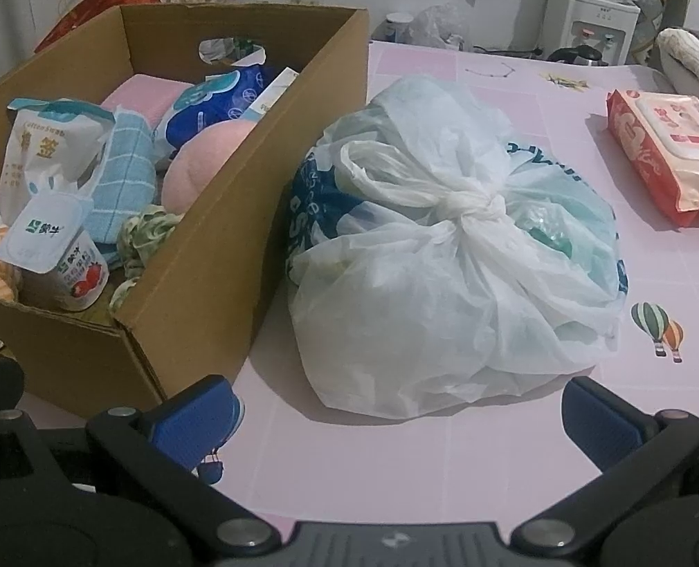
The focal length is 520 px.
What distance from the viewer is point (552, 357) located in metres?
0.248

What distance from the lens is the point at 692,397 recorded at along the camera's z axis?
26.9cm

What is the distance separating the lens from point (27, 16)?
125.2 centimetres

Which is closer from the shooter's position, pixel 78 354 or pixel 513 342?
pixel 78 354

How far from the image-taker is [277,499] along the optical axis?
244 millimetres

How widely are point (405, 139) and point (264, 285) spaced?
119 mm

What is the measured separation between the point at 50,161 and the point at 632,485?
1.422ft

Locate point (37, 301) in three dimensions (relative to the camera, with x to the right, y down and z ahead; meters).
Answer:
(-0.221, 0.015, 0.317)

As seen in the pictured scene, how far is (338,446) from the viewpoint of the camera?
263 millimetres

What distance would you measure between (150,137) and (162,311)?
0.901ft

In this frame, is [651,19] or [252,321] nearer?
[252,321]

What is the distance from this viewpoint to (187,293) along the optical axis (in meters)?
0.218

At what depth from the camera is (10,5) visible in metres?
1.188

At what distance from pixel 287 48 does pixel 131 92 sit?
0.181 metres

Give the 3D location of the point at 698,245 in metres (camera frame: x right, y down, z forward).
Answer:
(0.289, -0.029, 0.359)

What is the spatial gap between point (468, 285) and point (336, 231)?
72 mm

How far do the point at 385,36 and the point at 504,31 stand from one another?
455mm

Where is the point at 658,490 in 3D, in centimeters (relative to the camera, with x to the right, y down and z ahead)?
(4.5, 3.2, 6.2)

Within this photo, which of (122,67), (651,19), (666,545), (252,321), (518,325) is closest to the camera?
(666,545)

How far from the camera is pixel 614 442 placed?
3.56 inches

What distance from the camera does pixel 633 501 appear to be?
0.193 ft

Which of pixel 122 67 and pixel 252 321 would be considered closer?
pixel 252 321

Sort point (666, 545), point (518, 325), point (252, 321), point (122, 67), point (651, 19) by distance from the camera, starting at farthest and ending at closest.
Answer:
point (651, 19), point (122, 67), point (252, 321), point (518, 325), point (666, 545)
